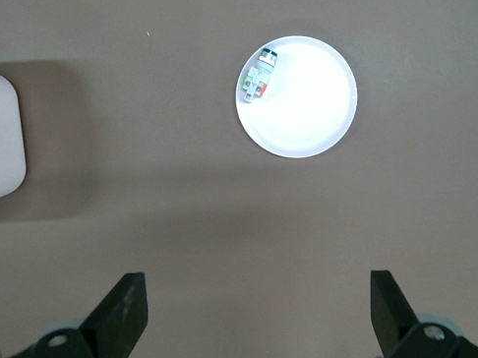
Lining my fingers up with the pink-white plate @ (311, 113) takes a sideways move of 58 mm to the right.
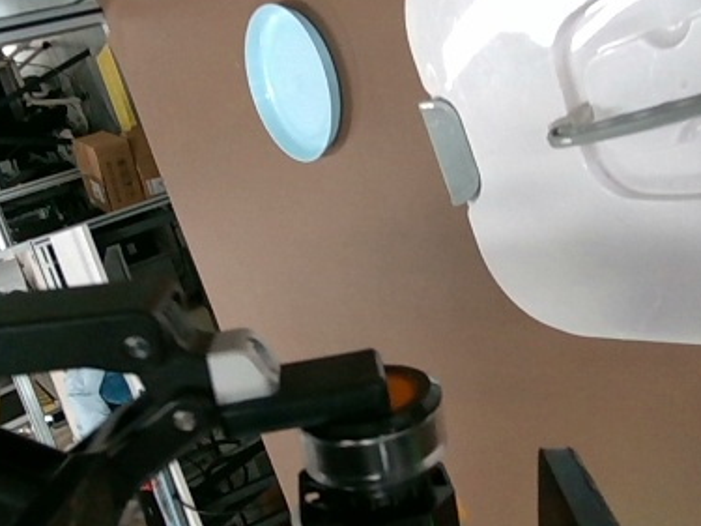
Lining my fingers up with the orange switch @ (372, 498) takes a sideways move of 11 mm to the right.
